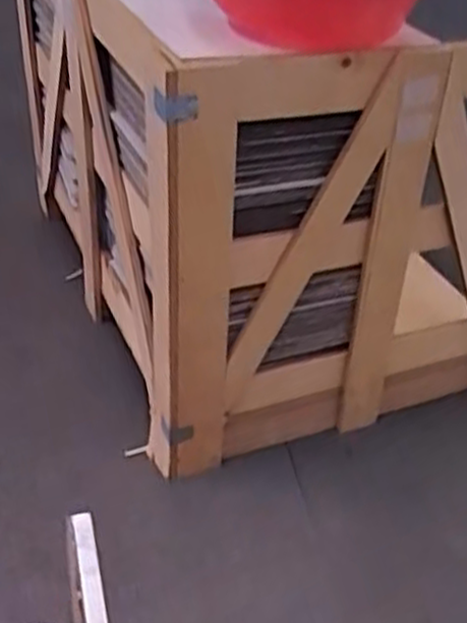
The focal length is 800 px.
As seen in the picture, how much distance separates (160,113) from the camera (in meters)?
1.045

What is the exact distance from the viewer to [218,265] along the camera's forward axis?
124.6 centimetres

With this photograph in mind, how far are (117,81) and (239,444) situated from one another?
67.5 centimetres

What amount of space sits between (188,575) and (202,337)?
0.381m

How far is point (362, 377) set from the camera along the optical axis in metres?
1.511

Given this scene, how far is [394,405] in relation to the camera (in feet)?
5.274

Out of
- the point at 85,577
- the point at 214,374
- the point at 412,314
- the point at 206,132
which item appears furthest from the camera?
the point at 412,314

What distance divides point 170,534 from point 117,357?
15.28 inches

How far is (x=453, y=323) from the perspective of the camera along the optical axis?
1539 mm

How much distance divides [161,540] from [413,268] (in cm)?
64.5

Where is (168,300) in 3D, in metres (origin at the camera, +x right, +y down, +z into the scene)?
(-0.104, -0.017, 1.285)

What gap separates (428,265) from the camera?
1425mm

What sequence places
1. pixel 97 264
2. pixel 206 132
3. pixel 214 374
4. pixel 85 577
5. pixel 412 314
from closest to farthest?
1. pixel 85 577
2. pixel 206 132
3. pixel 214 374
4. pixel 412 314
5. pixel 97 264

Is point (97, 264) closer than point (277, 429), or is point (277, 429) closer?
point (277, 429)

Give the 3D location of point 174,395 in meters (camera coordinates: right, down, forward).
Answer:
(-0.099, 0.141, 1.349)

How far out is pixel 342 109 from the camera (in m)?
1.142

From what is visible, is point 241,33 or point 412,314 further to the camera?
point 412,314

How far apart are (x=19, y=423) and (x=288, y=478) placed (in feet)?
1.711

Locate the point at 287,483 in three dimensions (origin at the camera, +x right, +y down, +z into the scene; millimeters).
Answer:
(99, 313, 1455)

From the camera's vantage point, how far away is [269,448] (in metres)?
1.506

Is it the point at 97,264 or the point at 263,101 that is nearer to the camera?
the point at 263,101

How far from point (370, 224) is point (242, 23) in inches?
14.79

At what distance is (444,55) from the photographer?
1138mm
